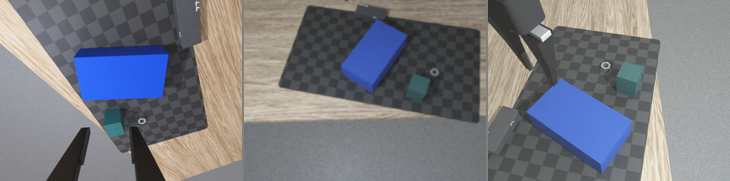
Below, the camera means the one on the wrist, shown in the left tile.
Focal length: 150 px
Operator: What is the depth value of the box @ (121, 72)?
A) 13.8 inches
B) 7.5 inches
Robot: A) 13.8 inches
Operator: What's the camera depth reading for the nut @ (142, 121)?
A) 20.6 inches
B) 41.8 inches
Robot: A) 20.6 inches
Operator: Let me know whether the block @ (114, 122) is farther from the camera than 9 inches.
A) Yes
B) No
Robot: A) Yes
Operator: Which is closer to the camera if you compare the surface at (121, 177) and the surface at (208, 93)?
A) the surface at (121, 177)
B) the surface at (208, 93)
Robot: B) the surface at (208, 93)
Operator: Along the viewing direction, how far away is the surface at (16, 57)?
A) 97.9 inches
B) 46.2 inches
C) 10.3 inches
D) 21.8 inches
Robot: B) 46.2 inches
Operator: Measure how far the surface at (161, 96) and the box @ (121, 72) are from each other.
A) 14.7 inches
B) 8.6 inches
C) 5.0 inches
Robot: C) 5.0 inches
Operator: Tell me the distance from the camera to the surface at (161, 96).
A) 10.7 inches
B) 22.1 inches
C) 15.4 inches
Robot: C) 15.4 inches
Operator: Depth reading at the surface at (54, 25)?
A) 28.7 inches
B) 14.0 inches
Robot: B) 14.0 inches
